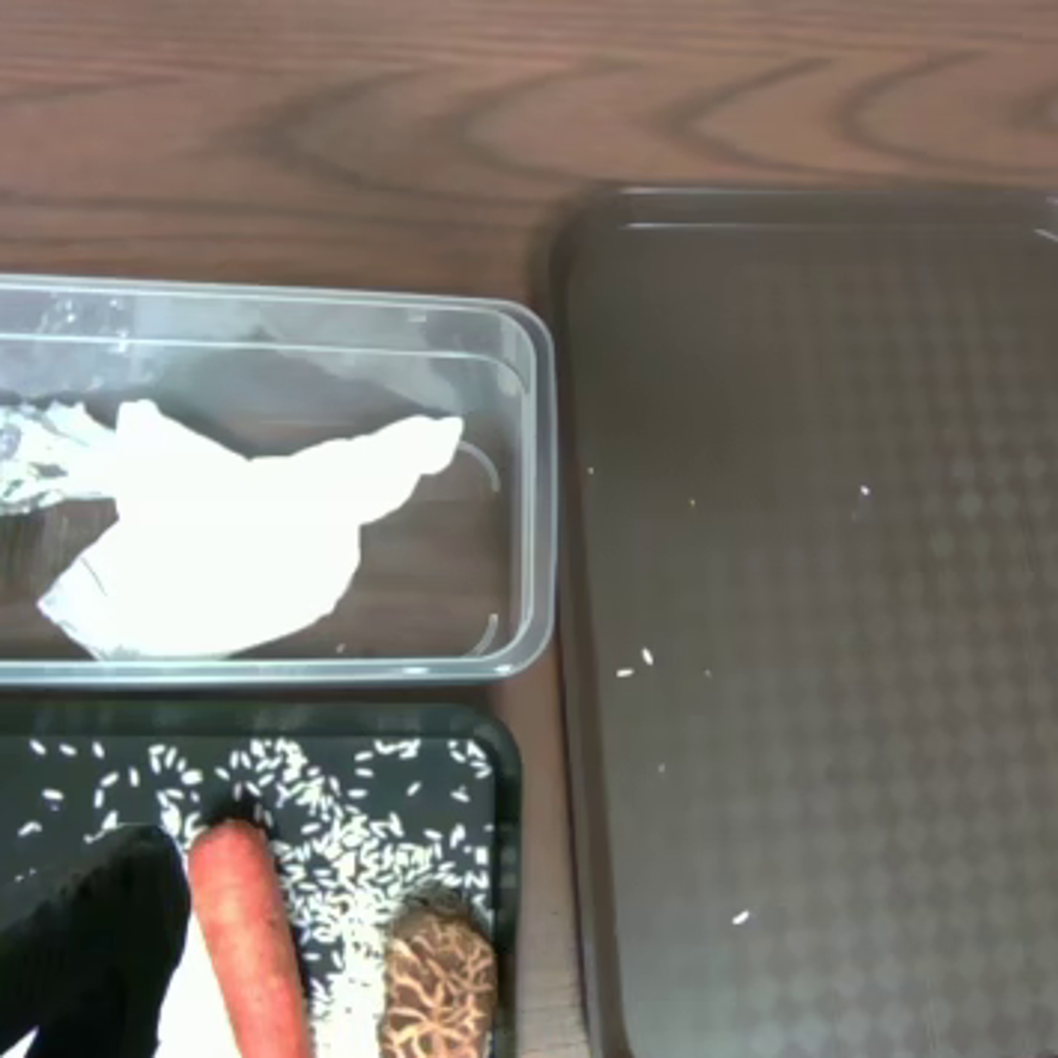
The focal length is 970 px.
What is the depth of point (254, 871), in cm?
34.1
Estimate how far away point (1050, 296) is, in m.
0.49
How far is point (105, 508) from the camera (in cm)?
39.5
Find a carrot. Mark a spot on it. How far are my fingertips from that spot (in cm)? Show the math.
Where the fingertips would meet: at (638, 879), depth ~ 9.5 cm
Carrot: at (233, 868), depth ~ 33.9 cm
Forward = object depth - fingertip depth = 33.9 - 9.5 = 24.4 cm
Right of the fingertips ~ -14.5 cm
Down from the fingertips ~ 8.3 cm
Total distance = sqrt(forward**2 + right**2 + down**2) = sqrt(24.4**2 + (-14.5)**2 + 8.3**2) = 29.6 cm
